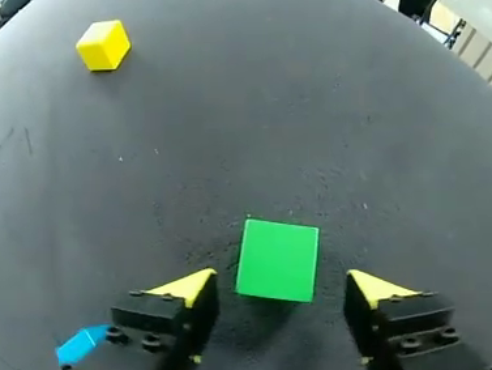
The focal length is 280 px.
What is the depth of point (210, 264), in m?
0.130
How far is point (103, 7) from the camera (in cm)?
22.7
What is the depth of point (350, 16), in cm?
21.5
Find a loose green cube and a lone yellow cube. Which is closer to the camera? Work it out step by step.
Loose green cube: pixel (278, 260), depth ≈ 10.3 cm
Lone yellow cube: pixel (105, 46), depth ≈ 16.0 cm
Depths: 10.3 < 16.0
Closer: loose green cube
